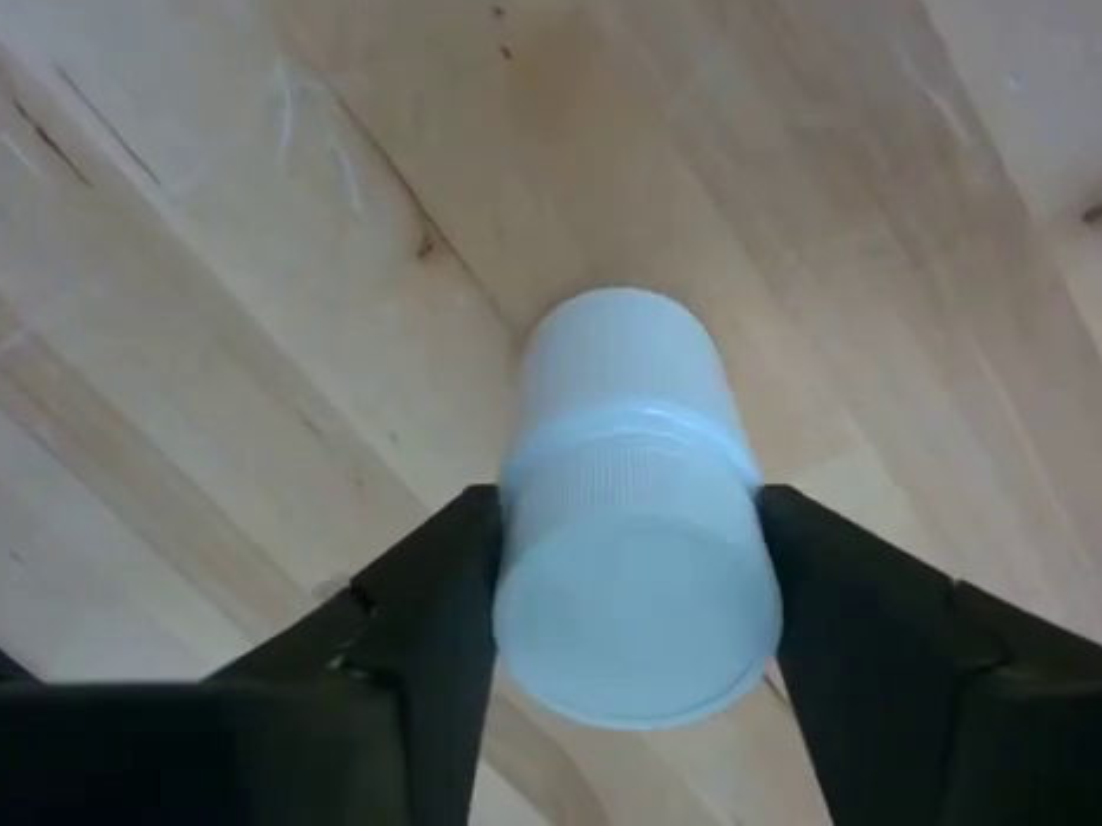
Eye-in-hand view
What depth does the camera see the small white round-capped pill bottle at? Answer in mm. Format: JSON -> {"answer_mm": 87}
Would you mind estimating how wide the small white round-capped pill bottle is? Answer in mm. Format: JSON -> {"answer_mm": 31}
